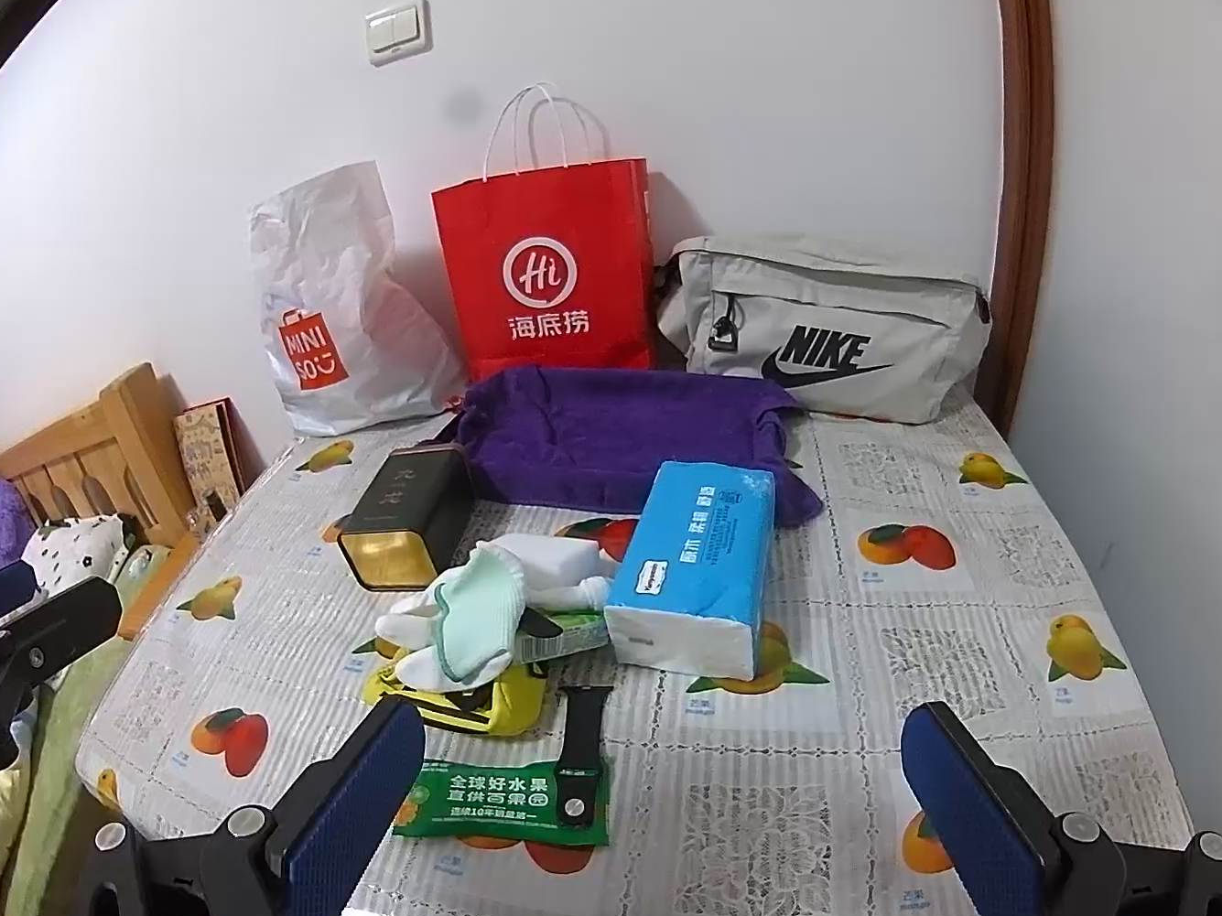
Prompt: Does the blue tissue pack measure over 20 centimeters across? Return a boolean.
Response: False

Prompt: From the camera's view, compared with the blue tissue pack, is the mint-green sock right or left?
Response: Left

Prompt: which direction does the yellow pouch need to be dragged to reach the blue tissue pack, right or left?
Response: Right

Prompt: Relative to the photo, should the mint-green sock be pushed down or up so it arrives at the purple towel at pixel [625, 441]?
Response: Up

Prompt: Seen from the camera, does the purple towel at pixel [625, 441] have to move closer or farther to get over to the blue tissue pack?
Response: Closer

